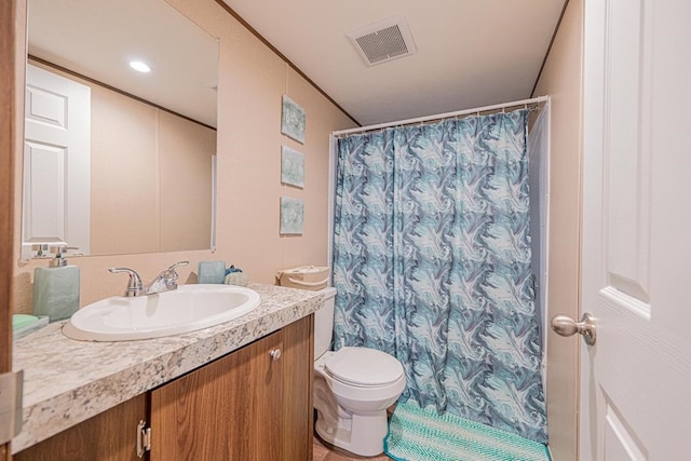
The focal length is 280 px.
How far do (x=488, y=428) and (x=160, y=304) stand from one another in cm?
193

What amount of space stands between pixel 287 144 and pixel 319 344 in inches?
50.4

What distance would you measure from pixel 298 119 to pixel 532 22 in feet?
4.46

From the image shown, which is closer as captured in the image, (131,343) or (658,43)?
(658,43)

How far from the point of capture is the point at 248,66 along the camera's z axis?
1478mm

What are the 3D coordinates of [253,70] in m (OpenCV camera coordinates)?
(-0.49, -0.85, 1.50)

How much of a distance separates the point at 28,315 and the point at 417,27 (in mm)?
1900

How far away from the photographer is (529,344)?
167 cm

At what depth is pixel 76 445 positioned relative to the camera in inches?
19.4

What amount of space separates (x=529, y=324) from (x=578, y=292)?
680 millimetres

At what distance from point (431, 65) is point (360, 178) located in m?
0.87

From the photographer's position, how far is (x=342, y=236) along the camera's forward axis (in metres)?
2.20

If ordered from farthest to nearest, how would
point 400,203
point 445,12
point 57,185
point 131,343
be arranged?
1. point 400,203
2. point 445,12
3. point 57,185
4. point 131,343

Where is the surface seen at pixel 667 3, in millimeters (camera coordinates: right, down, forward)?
(457, -321, 399)

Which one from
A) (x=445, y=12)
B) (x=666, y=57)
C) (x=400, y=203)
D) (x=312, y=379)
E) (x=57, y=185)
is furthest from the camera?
(x=400, y=203)

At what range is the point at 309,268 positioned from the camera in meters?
1.83

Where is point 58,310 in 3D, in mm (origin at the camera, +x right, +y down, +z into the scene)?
(-785, 219, 771)

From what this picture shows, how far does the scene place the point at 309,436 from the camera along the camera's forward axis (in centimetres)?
113

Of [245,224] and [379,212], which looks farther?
[379,212]

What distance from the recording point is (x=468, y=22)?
4.69 feet

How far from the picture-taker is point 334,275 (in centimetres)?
223

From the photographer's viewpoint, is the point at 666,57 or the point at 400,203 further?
the point at 400,203

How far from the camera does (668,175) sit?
1.28 feet
